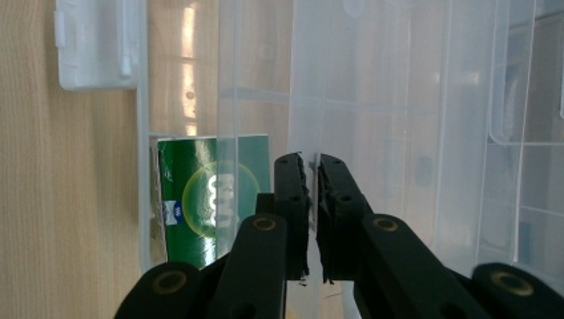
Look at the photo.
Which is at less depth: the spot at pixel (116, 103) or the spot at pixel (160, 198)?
spot at pixel (160, 198)
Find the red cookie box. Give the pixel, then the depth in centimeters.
Not in frame
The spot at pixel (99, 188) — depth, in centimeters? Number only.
22.3
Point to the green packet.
(214, 205)
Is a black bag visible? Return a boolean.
False
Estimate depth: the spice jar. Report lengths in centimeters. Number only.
Can't see any spice jar
